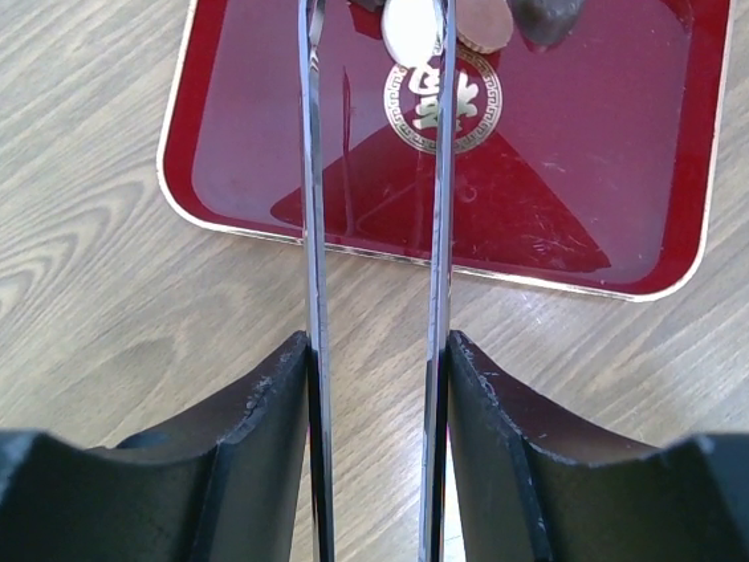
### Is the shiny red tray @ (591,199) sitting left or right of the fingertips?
right

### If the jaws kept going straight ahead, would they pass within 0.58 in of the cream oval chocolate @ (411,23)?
no

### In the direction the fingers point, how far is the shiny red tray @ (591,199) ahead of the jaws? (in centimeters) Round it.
roughly 9 cm

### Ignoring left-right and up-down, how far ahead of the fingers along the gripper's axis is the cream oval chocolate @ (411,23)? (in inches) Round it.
roughly 6 in

